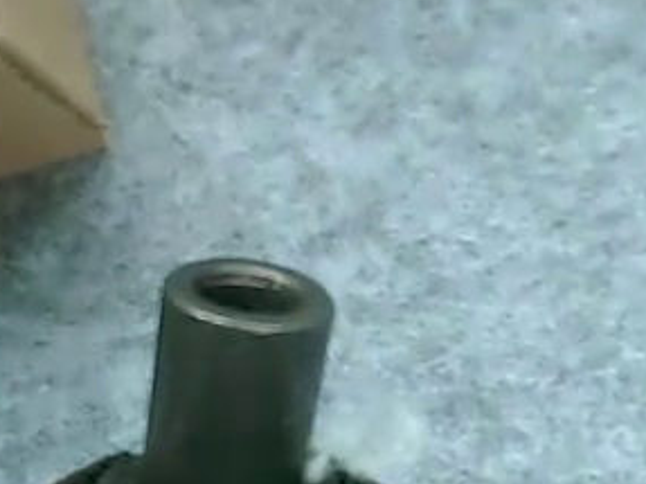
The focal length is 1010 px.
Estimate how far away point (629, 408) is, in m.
0.171
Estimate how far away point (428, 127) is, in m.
0.183
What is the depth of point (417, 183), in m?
0.182
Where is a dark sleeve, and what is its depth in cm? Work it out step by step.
Location: (235, 404)
Edge pixels: (150, 419), (310, 446)
Apparent size = √((310 − 150)² + (446 − 419)²) = 162 px
True size ≈ 1.8 cm
Distance from the camera = focal length × true size / apparent size = 1010 × 1.8 / 162 = 11.2 cm
